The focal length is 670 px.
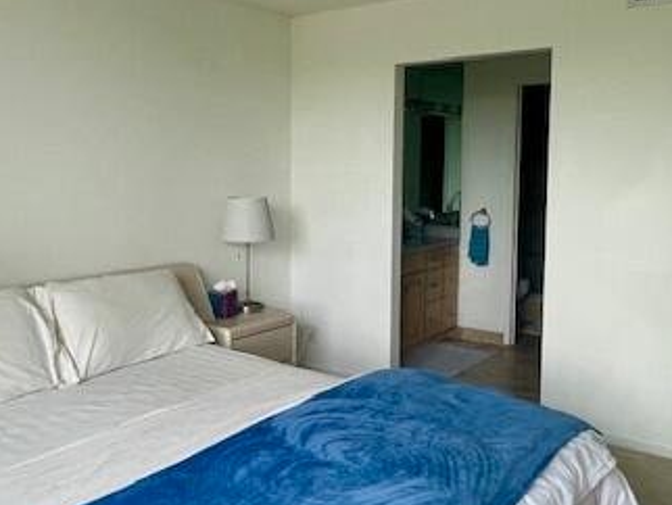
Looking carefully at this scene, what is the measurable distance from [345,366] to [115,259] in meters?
1.86

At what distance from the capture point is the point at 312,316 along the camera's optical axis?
4710mm

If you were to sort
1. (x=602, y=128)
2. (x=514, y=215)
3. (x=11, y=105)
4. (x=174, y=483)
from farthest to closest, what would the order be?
(x=514, y=215), (x=602, y=128), (x=11, y=105), (x=174, y=483)

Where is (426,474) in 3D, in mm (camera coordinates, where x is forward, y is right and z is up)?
(1868, 236, -598)

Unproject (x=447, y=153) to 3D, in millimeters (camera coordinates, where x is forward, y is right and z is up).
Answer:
(6390, 1022, 939)

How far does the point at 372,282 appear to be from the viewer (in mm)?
4421

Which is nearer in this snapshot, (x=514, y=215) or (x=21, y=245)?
(x=21, y=245)

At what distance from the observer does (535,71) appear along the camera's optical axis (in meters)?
5.41

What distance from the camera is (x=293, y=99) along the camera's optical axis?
4613 mm

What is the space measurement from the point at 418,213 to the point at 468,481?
450 cm

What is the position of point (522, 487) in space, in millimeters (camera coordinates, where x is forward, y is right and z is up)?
(1879, 489, -624)

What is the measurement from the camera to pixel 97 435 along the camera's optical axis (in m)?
2.15

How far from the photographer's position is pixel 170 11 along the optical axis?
3.61 meters

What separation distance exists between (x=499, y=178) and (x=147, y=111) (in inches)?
122

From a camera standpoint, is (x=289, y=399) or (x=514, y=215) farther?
(x=514, y=215)

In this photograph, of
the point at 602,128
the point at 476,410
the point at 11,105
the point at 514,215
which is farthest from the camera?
the point at 514,215

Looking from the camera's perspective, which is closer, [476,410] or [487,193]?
[476,410]

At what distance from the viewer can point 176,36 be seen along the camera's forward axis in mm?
3668

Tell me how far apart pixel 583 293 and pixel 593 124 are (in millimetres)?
897

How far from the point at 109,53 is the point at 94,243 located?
0.98 meters

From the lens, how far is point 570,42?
3632 millimetres

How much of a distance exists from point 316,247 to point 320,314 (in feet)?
1.52

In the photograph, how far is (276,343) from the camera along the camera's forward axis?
3.84 metres
